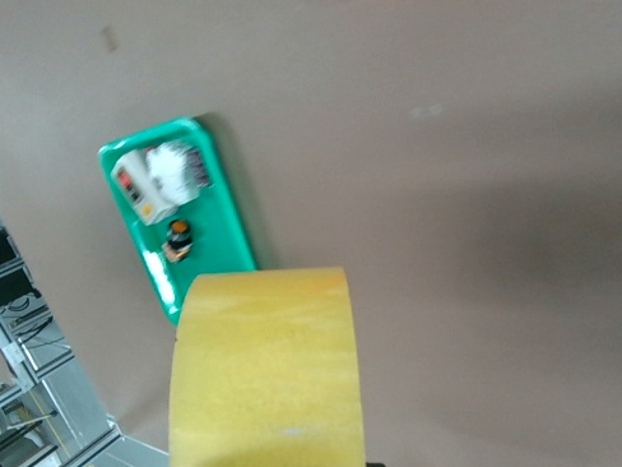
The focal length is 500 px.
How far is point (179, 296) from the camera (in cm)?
89.3
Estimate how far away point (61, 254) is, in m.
1.125
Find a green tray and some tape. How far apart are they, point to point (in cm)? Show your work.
Green tray: pixel (219, 249), depth ≈ 76.3 cm
Tape: pixel (268, 462), depth ≈ 11.8 cm
Difference across the image ≈ 18.9 cm
Depth difference = 76.3 − 11.8 = 64.5 cm
Total distance = √(difference across the image² + depth difference²) = √(18.9² + 64.5²) = 67.2 cm
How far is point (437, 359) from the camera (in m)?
0.627
